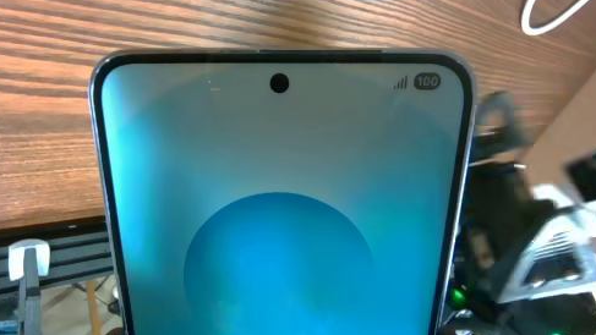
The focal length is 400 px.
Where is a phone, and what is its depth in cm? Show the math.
Pixel: (283, 153)
Edge pixels: (111, 239), (452, 239)
Size in pixels = 452 - 111 = 341 px
Actual size: about 6.8 cm
Depth = focal length * actual size / size in pixels = 400 * 6.8 / 341 = 8.0 cm
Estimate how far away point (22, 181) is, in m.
0.277
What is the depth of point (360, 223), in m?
0.079
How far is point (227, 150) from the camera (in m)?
0.074
